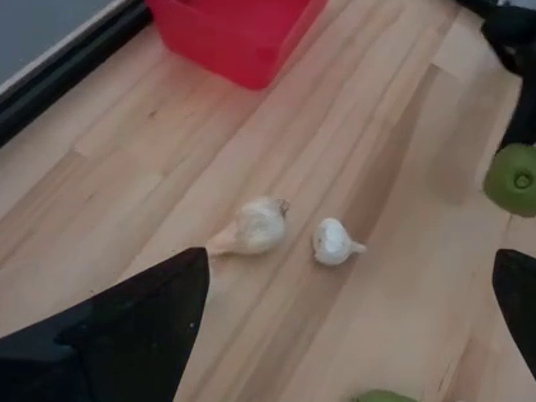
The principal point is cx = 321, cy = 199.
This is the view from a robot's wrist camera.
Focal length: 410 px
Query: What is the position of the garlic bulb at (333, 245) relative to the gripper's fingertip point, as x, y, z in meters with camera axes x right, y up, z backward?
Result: (0.000, -0.015, -0.199)
